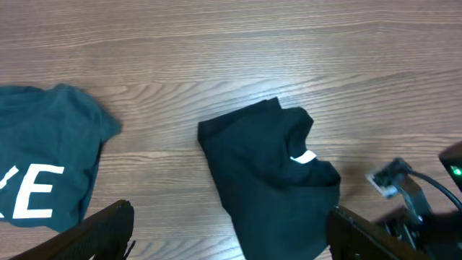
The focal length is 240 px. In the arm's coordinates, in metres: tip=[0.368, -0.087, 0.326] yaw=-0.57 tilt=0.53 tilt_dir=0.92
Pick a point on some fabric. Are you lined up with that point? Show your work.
Fabric: pixel (279, 192)
Going straight down, the gripper lands at: (222, 163)
Error right in the image ≈ 0.095 m
Error up in the image ≈ -0.046 m
Image right, in the arm's axes = (cos(yaw), sin(yaw)) = (cos(-0.57), sin(-0.57)) = (0.842, -0.540)
Image up, in the arm's axes = (-sin(yaw), cos(yaw)) = (0.540, 0.842)
Move = error right * image right + error up * image up = 0.095 * (0.842, -0.540) + (-0.046) * (0.540, 0.842) = (0.055, -0.090) m
Target = tip + move = (0.368, -0.087) + (0.055, -0.090) = (0.423, -0.177) m
Length of the move = sqrt(0.055^2 + (-0.090)^2) = 0.105 m
Lined up (within 0.02 m)? 0.105 >= 0.02, so no
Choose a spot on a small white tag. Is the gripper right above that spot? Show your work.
Small white tag: pixel (305, 158)
Going straight down, the gripper lands at: (222, 163)
Error right in the image ≈ 0.146 m
Error up in the image ≈ 0.010 m
Image right, in the arm's axes = (cos(yaw), sin(yaw)) = (cos(-0.57), sin(-0.57)) = (0.842, -0.540)
Image up, in the arm's axes = (-sin(yaw), cos(yaw)) = (0.540, 0.842)
Move = error right * image right + error up * image up = 0.146 * (0.842, -0.540) + 0.010 * (0.540, 0.842) = (0.128, -0.070) m
Target = tip + move = (0.368, -0.087) + (0.128, -0.070) = (0.496, -0.157) m
Length of the move = sqrt(0.128^2 + (-0.070)^2) = 0.146 m
Lined up (within 0.02 m)? 0.146 >= 0.02, so no
